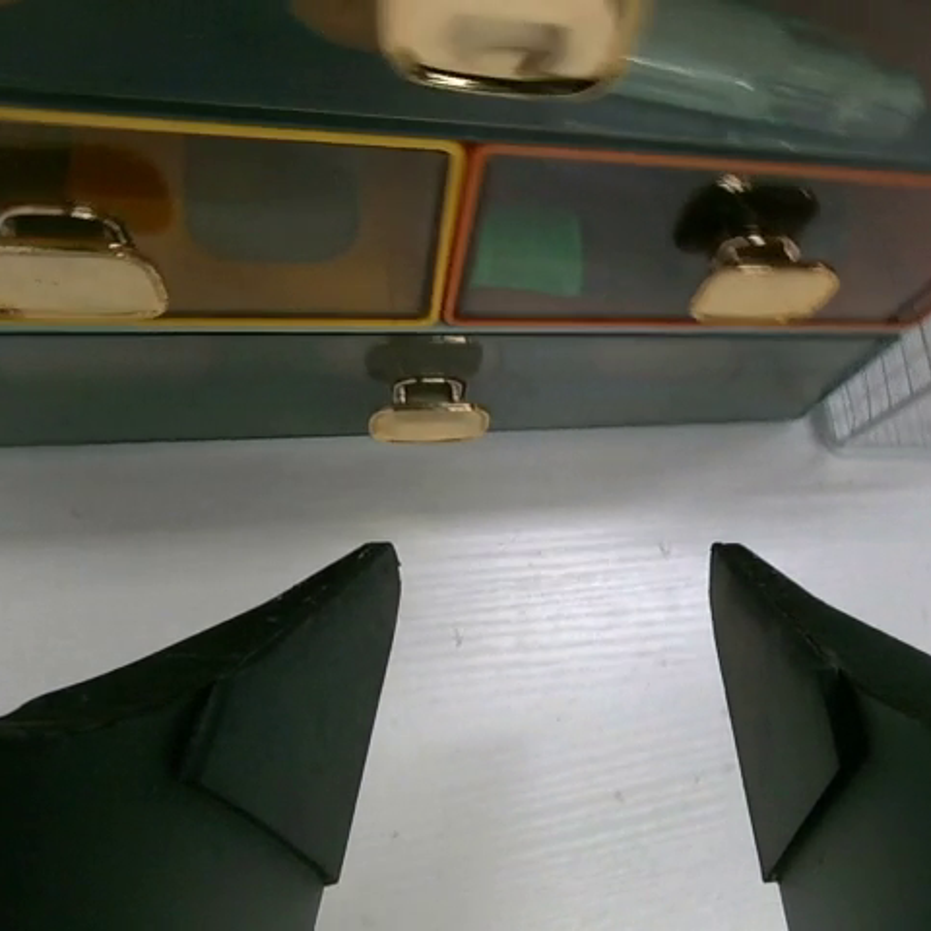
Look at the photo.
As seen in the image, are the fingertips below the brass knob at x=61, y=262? Yes.
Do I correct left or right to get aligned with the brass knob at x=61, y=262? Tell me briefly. Left, judging by the image.
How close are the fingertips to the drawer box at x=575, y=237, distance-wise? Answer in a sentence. The fingertips are 8.6 cm from the drawer box at x=575, y=237.
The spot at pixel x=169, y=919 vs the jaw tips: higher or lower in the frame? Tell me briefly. In the frame, the spot at pixel x=169, y=919 appears lower than the jaw tips.
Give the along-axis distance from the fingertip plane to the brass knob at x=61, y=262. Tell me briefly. Close to 4.9 cm.
